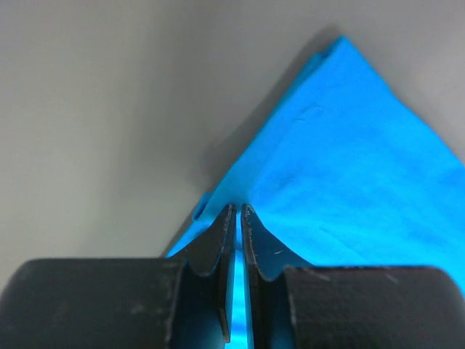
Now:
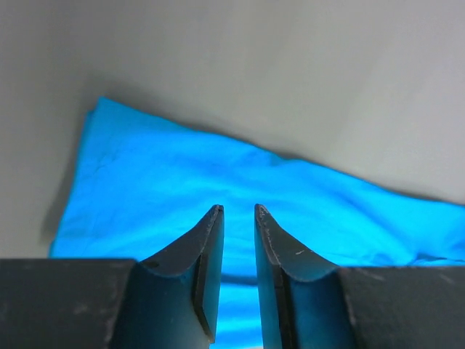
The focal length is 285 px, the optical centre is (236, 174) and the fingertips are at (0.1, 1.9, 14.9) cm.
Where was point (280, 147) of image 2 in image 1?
out of view
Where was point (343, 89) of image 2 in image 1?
out of view
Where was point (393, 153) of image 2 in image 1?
out of view
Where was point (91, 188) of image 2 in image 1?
[277, 141]
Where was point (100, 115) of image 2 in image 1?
[332, 59]
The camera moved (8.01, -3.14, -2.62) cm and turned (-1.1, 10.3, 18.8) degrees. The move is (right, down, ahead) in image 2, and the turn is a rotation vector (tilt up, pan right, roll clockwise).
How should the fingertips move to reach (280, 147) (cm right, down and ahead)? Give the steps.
Match in image 1: out of view, so can't triangulate
Depth ≈ 22.9 cm
Right of the camera = (x - centre x) · depth / focal length = (280 - 236) · 22.9 / 285 = 3.5 cm
Down from the camera = (y - centre y) · depth / focal length = (147 - 174) · 22.9 / 285 = -2.2 cm
From the fingertips = (right, down, depth) - fingertips = (3.5, -2.2, 22.9) - (0.1, 1.9, 14.9) = (3.4, -4.1, 8.0) cm
If I closed now, would that point be between the fingertips? no
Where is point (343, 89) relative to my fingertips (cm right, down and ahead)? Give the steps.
Match in image 1: out of view, so can't triangulate
Depth ≈ 22.9 cm
Right of the camera = (x - centre x) · depth / focal length = (343 - 236) · 22.9 / 285 = 8.6 cm
Down from the camera = (y - centre y) · depth / focal length = (89 - 174) · 22.9 / 285 = -6.8 cm
From the fingertips = (right, down, depth) - fingertips = (8.6, -6.8, 22.9) - (0.1, 1.9, 14.9) = (8.5, -8.7, 8.0) cm
If I closed now, would that point be between the fingertips? no
